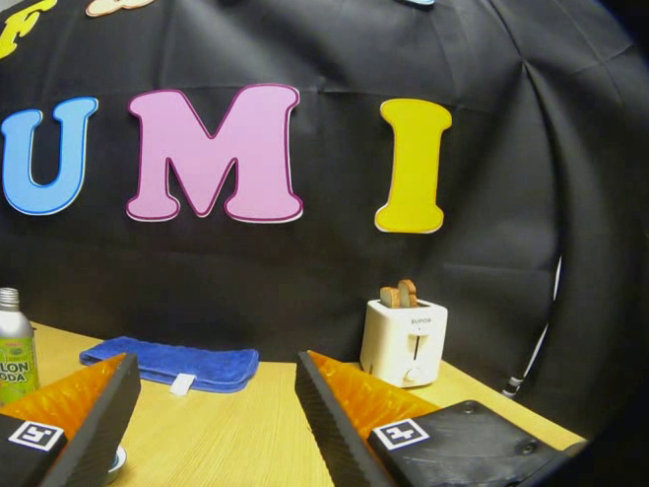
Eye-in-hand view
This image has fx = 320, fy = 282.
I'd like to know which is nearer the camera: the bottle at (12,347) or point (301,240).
bottle at (12,347)

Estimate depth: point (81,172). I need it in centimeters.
57.4

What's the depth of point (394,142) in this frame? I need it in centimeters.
63.6

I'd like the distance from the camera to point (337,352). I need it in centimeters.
68.9

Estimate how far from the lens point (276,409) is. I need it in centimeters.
45.0

